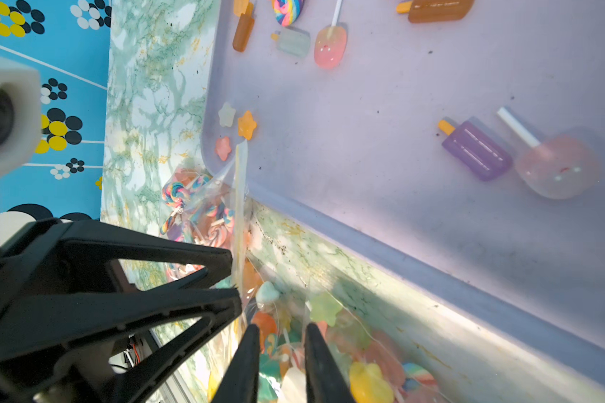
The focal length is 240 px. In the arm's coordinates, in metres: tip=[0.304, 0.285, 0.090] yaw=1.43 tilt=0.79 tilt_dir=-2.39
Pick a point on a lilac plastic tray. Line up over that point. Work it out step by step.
Lilac plastic tray: pixel (353, 166)
Going straight down, the gripper lands at: (352, 282)
Gap right in the picture ≈ 0.003 m
Gap up in the picture ≈ 0.070 m
Picture right, in the arm's axes = (cos(yaw), sin(yaw)) = (cos(1.43), sin(1.43)) = (0.140, 0.990)
Picture up, in the arm's axes = (-sin(yaw), cos(yaw)) = (-0.990, 0.140)
Move = gap right × picture right + gap up × picture up = 0.003 × (0.140, 0.990) + 0.070 × (-0.990, 0.140) = (-0.069, 0.013) m
Goal = tip + move = (0.304, 0.285) + (-0.069, 0.013) = (0.235, 0.298) m
Distance to move = √((-0.069)² + 0.013²) = 0.070 m
Lined up before moving (within 0.02 m)? 0.070 ≥ 0.02, so no
